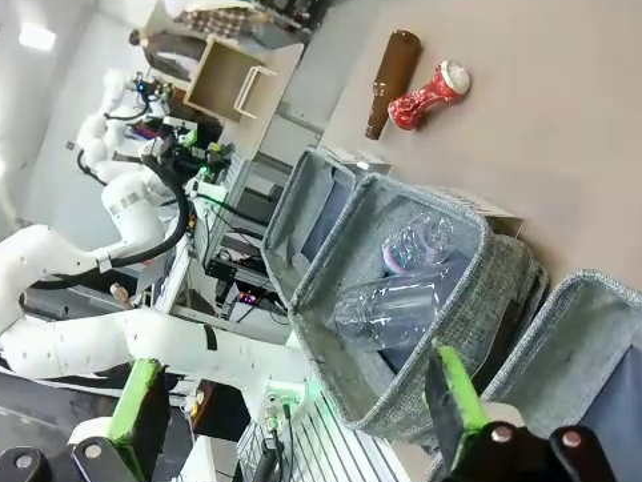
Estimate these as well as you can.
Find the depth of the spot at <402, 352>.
21.6 in
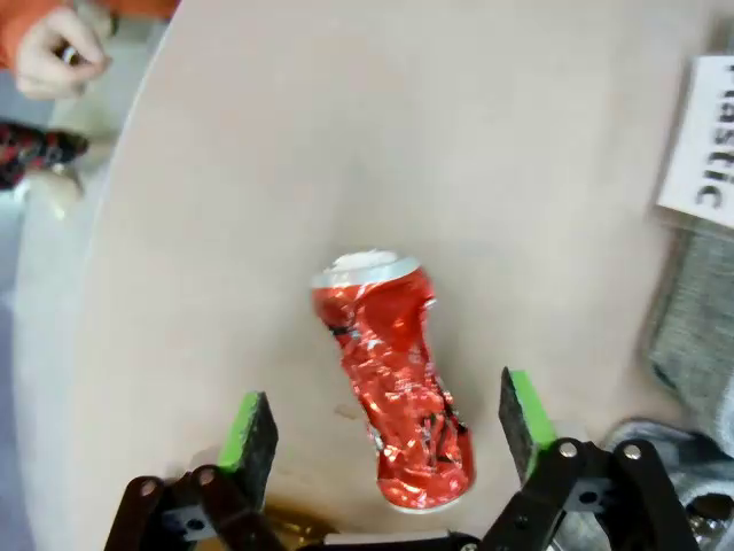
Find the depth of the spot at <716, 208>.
6.1 in
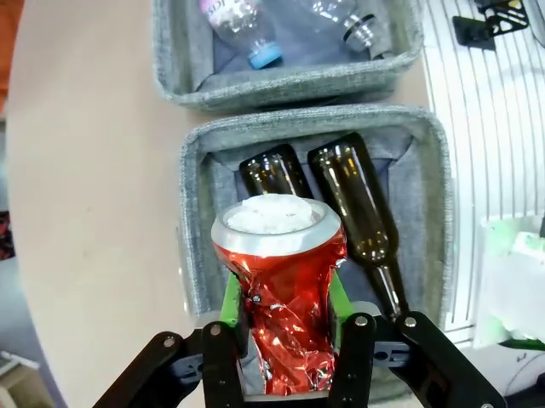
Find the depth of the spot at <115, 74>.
12.8 in
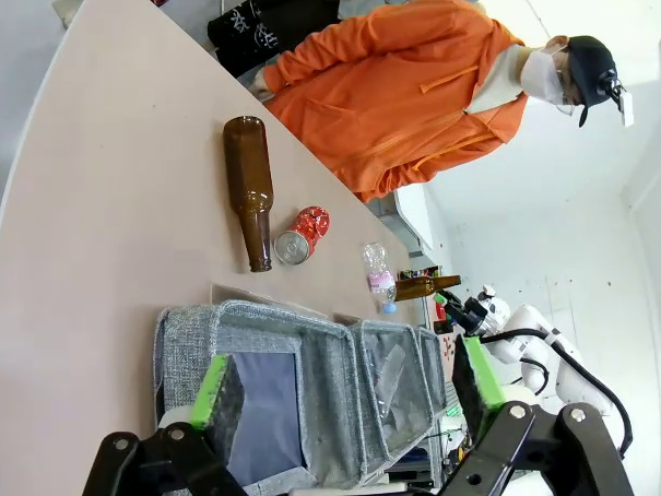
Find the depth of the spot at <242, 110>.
21.4 in
